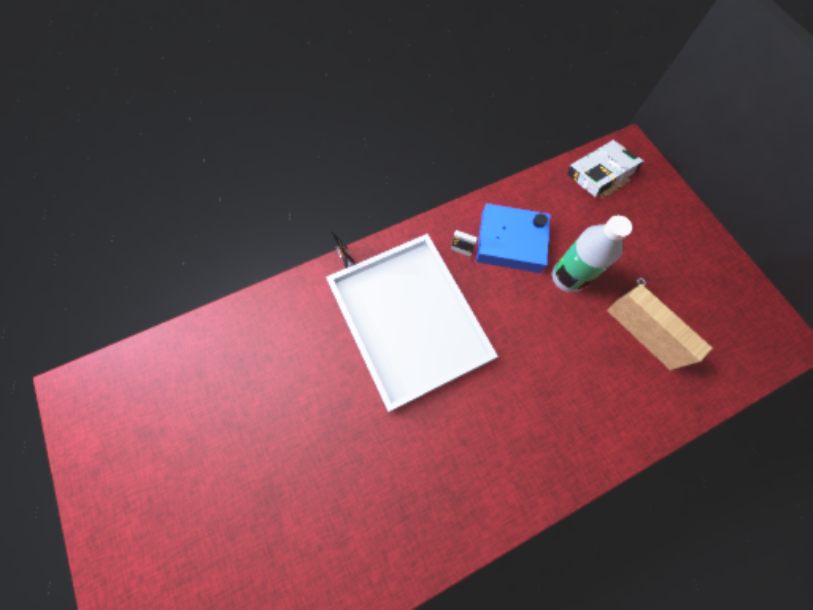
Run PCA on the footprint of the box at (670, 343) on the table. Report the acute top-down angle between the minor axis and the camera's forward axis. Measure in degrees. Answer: 50 degrees.
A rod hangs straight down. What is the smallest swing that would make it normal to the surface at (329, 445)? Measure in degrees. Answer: 0 degrees.
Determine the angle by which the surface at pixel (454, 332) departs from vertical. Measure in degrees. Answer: 90 degrees.
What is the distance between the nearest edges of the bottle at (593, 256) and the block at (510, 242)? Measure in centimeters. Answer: 2.0 cm.
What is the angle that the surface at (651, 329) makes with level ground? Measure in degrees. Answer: 89 degrees.
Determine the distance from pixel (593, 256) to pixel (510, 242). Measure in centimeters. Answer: 13.9 cm.
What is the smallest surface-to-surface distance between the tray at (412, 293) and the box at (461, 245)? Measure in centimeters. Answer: 2.9 cm.
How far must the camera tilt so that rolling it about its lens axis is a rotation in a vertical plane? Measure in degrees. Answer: 70 degrees.
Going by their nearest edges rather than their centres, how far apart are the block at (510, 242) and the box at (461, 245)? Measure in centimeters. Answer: 0.9 cm.
